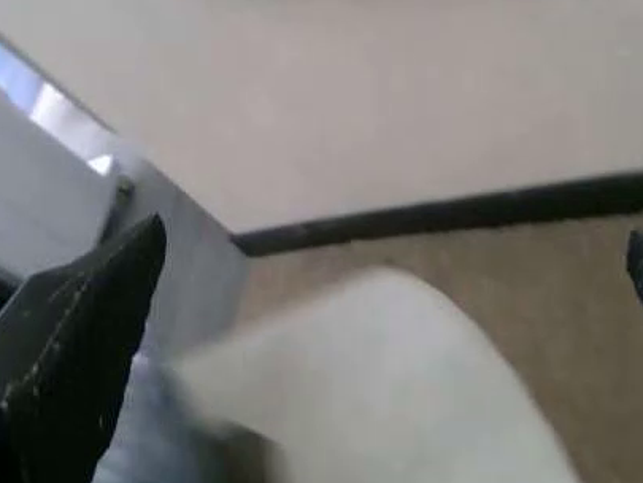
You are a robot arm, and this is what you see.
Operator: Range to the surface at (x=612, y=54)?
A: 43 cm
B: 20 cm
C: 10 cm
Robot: A
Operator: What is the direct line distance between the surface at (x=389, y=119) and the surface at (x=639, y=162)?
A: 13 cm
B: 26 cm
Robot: B
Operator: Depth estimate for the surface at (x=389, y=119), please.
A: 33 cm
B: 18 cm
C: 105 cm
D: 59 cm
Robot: D
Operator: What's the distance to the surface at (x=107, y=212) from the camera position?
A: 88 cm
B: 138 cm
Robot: B
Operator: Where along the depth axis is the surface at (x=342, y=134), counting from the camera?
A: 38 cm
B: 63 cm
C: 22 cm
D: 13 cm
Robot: B
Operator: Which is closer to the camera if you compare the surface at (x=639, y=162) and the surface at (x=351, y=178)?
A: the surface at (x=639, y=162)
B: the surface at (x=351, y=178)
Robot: A
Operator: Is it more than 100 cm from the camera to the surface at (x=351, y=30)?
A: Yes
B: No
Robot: B
